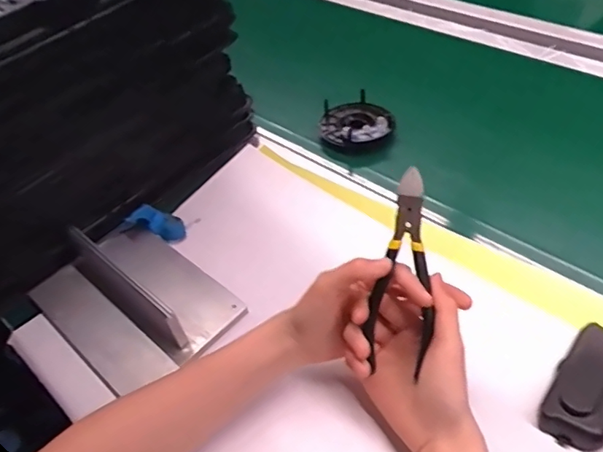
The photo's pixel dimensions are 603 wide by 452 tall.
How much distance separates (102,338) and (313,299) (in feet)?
0.799

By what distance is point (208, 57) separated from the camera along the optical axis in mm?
612

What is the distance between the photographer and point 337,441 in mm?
427

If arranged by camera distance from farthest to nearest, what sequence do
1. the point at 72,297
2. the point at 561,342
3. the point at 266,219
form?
the point at 266,219 → the point at 72,297 → the point at 561,342

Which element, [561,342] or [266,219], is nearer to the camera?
[561,342]

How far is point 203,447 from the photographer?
42.2cm

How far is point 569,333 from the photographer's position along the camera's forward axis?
45.5cm

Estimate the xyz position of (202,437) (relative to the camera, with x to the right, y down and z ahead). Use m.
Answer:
(-0.081, 0.173, 0.424)

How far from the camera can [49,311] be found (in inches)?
21.74

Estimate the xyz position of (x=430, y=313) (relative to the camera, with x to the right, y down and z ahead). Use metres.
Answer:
(0.094, 0.063, 0.377)

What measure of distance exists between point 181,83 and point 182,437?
394mm

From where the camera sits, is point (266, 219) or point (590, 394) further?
point (266, 219)

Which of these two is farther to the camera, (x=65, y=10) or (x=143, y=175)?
(x=143, y=175)

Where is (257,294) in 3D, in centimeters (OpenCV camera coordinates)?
(-5.7, 8.9, 67.9)

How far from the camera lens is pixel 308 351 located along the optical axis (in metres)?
0.425

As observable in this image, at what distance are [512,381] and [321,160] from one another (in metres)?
0.387

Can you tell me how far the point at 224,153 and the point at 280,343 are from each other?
337 millimetres

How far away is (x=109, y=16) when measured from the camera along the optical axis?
49.8 cm

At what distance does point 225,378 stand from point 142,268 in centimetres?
17.7

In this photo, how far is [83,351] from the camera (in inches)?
19.67

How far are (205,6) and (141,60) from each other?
0.092 m

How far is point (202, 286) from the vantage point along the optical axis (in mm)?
525

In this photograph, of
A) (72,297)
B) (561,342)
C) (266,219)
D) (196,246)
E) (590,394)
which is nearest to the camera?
(590,394)
